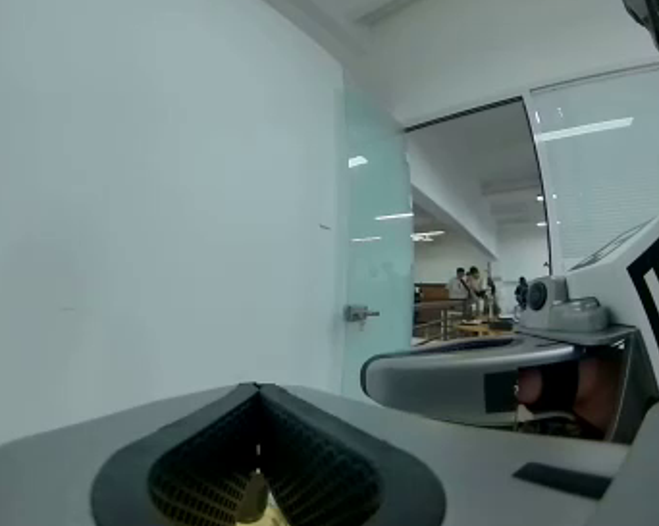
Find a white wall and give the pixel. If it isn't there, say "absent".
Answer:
27,180
